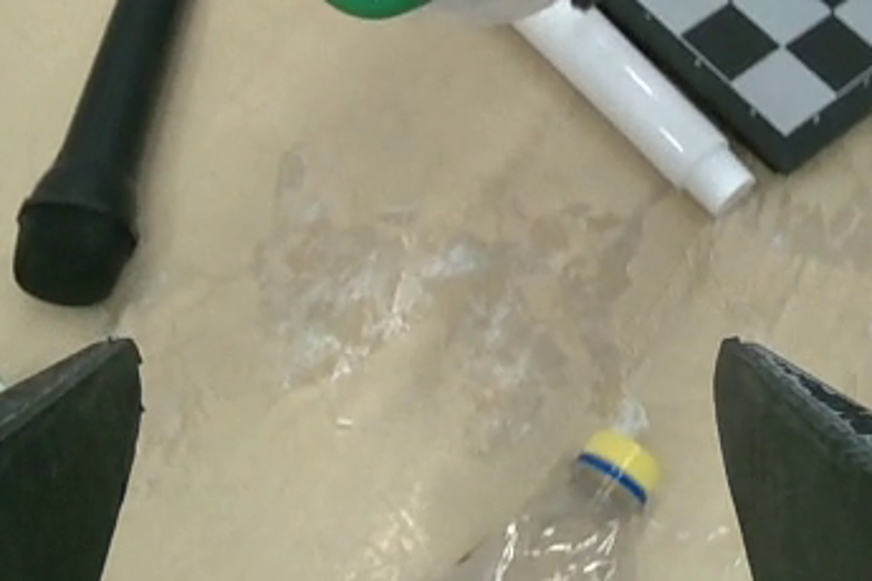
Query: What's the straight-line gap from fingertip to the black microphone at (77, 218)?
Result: ~29.6 cm
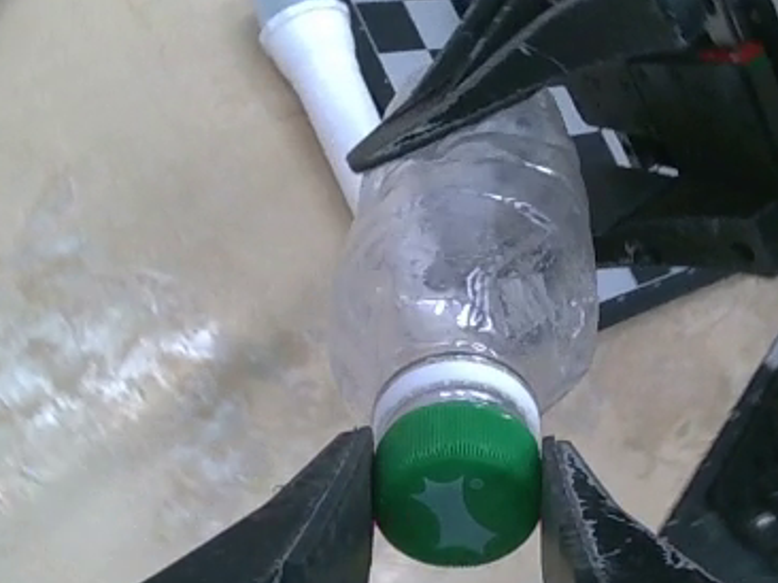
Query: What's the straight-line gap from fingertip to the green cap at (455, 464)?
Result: ~1.6 cm
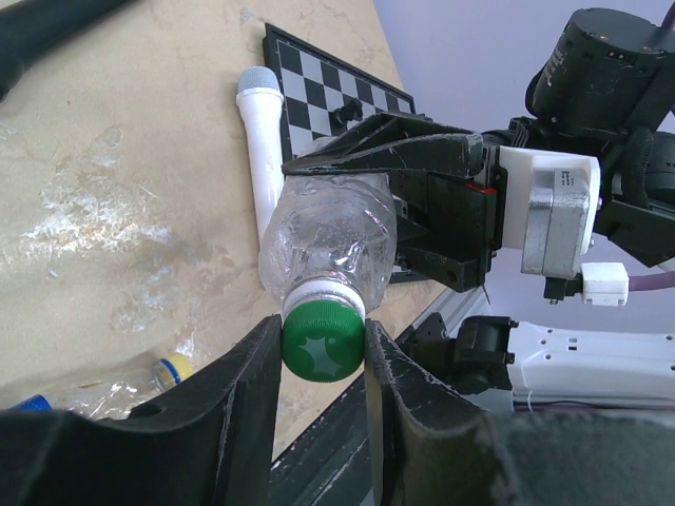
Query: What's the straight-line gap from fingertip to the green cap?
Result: ~1.3 cm
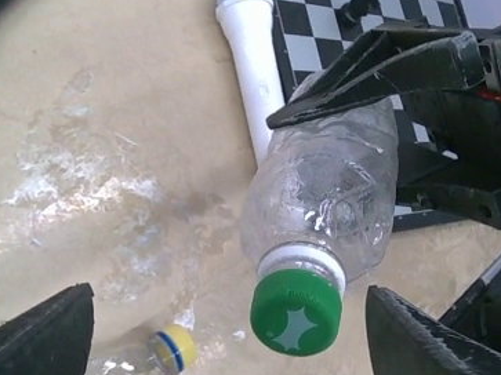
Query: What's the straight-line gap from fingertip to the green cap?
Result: ~3.3 cm
